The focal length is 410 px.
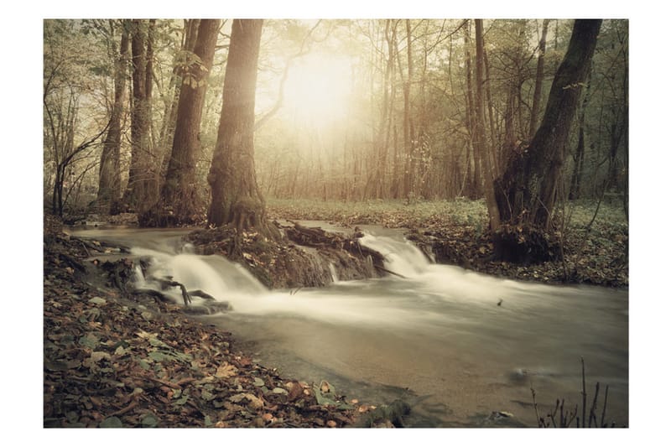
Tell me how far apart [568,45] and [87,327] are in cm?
530

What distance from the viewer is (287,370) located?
3.05m

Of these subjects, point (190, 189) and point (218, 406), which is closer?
point (218, 406)

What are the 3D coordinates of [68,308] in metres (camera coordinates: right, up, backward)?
(-1.90, -0.60, -2.95)

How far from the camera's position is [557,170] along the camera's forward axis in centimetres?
549

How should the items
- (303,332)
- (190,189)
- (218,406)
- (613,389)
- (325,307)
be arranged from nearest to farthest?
(218,406), (613,389), (303,332), (325,307), (190,189)

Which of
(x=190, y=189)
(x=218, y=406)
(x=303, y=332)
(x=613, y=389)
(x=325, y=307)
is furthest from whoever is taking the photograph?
(x=190, y=189)

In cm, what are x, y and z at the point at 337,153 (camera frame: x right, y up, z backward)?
(3, 93, -553)

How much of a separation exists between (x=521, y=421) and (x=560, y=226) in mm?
3507

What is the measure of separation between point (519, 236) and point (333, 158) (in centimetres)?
282

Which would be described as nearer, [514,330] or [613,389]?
[613,389]

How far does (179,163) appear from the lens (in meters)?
5.56

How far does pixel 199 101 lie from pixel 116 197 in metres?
2.96

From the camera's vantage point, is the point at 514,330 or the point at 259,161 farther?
the point at 259,161

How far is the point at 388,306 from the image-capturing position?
480cm

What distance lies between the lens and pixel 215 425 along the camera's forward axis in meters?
2.42

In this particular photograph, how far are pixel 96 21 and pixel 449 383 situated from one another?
13.3 ft

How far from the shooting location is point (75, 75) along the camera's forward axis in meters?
3.41

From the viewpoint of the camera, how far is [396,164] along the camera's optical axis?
7094mm

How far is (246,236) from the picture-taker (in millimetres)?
4980

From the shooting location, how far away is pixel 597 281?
4.67 metres

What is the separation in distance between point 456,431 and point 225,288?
2724 millimetres

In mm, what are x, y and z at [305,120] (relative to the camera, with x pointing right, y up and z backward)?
(-371, 1285, -5168)
